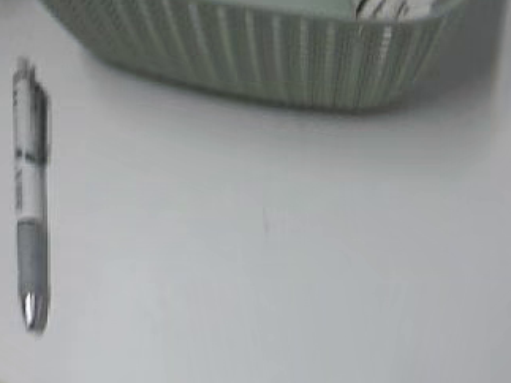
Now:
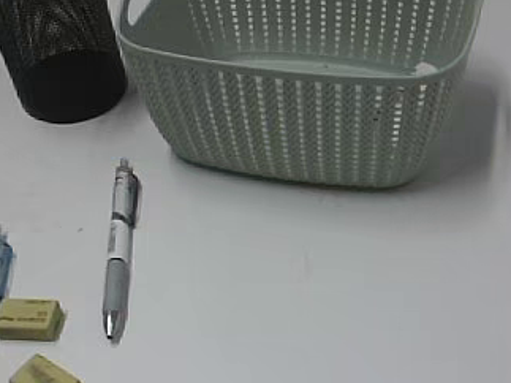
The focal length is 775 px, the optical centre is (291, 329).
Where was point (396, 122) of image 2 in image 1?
[377, 55]
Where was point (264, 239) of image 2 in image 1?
[211, 182]
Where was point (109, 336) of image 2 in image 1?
[31, 325]
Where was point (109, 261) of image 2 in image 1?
[20, 224]
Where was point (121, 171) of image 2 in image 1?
[19, 80]
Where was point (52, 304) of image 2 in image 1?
out of view
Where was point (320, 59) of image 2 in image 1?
out of view
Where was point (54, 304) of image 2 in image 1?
out of view
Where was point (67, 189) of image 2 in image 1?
out of view
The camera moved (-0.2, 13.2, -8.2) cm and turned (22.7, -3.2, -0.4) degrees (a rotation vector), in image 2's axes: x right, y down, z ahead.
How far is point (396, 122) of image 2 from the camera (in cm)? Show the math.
Match in image 1: (377, 55)
Lens distortion: small
Corrected for the turn = (377, 55) rotated by (-22.7, 3.2, 0.4) degrees = (416, 373)
Disparity in y = 373 - 122 = 251 px
Pixels from centre = 373 - 329 = 44 px
Depth = (focal length * move down - pixels from centre * move ahead) / disparity = (775 * 13.2 - 44 * (-8.2)) / 251 = (10230 - (-360.8)) / 251 = 10590.8 / 251 = 42.2 cm
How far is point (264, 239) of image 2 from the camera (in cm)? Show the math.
Match in image 1: (211, 182)
Lens distortion: small
Corrected for the turn = (211, 182) rotated by (-22.7, 3.2, 0.4) degrees = (255, 493)
Disparity in y = 493 - 239 = 254 px
Pixels from centre = 493 - 329 = 164 px
Depth = (focal length * move down - pixels from centre * move ahead) / disparity = (775 * 13.2 - 164 * (-8.2)) / 254 = (10230 - (-1344.8)) / 254 = 11574.8 / 254 = 45.6 cm
